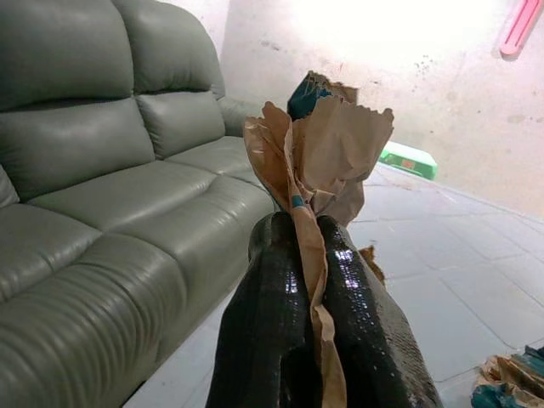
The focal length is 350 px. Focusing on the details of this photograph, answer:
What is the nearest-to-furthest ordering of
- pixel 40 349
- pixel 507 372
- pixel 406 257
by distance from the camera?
1. pixel 507 372
2. pixel 406 257
3. pixel 40 349

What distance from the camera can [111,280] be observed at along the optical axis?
72.1 cm

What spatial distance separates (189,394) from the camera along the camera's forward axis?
208 millimetres

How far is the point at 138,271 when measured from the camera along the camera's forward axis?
0.761 m

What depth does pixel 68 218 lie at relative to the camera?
0.899 meters

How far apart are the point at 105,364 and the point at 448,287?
601mm

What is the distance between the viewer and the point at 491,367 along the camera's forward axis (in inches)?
11.47

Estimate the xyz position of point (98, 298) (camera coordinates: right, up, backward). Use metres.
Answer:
(-0.347, -0.191, -0.673)

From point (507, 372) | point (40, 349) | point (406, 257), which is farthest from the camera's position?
point (40, 349)

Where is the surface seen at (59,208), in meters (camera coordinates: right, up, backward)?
(-0.587, -0.016, -0.934)

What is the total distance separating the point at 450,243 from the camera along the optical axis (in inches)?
19.94

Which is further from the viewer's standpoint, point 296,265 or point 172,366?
point 172,366

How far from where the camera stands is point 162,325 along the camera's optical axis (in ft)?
2.481

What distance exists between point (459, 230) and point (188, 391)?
0.509m

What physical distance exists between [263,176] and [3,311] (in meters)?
0.734

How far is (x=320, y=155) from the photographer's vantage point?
102 mm

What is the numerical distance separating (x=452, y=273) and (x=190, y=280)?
0.608 m

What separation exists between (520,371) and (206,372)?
0.253 meters

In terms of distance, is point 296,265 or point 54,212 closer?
point 296,265

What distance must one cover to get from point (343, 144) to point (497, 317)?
371 millimetres

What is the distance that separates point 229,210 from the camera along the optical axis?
1.093m

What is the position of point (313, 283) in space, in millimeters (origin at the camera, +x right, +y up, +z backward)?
(8, -16, -66)

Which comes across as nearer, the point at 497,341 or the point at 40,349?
the point at 497,341
